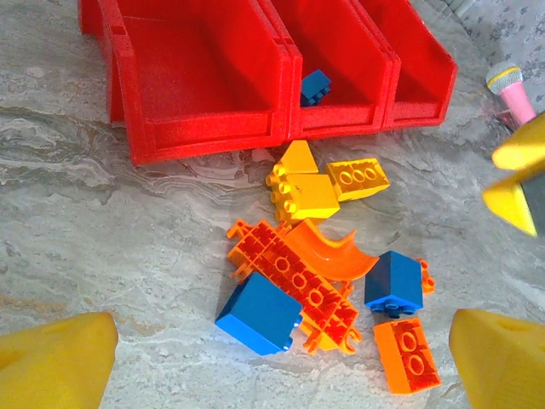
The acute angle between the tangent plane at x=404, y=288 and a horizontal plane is 1°.
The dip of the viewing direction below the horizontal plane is 53°.
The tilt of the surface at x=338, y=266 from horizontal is 20°.
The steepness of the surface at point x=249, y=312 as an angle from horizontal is 2°.
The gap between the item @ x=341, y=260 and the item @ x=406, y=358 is 1.4 in.
